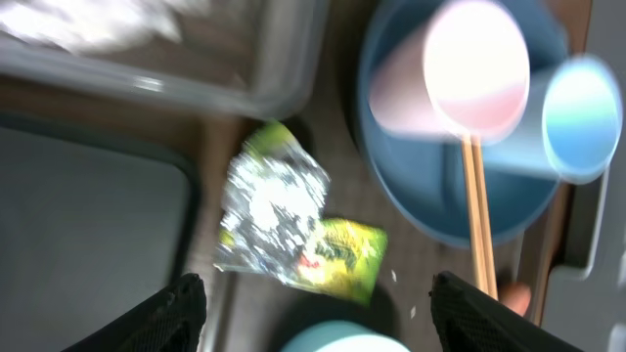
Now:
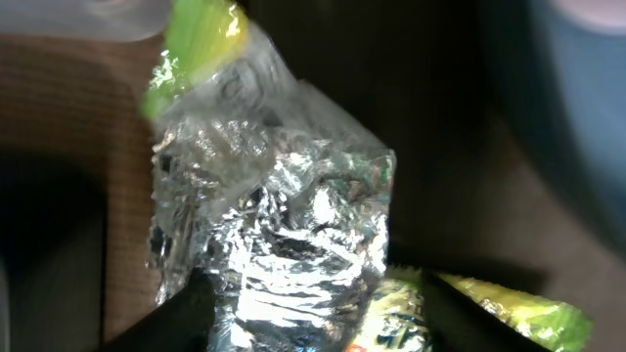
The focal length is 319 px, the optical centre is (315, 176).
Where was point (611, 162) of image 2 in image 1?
[400, 180]
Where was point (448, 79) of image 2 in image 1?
[341, 144]
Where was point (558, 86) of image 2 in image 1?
[379, 150]
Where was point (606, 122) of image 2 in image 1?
[396, 165]
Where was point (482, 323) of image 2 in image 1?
on the gripper
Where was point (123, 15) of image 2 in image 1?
[215, 107]
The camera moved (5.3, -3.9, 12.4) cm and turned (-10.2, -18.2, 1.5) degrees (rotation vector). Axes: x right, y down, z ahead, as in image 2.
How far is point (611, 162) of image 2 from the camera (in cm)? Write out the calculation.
In image 1: (400, 180)
Lens distortion: small
With the camera's turn undone = (400, 180) rotated by (10.2, 18.2, -1.5) degrees = (525, 114)
Parallax in x = 525 - 611 = -86 px
Pixels from centre = 525 - 315 = 210 px
Depth = (focal length · move right - pixels from centre · move ahead) / parallax = (319 · 5.3 - 210 · 12.4) / (-86) = (1690.7 - 2604) / (-86) = -913.3 / (-86) = 10.6 cm
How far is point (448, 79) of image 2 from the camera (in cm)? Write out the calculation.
In image 1: (341, 144)
Lens distortion: small
With the camera's turn undone = (341, 144) rotated by (10.2, 18.2, -1.5) degrees = (451, 77)
Parallax in x = 451 - 448 = 3 px, too small to triangulate
Depth ≈ 9.4 cm
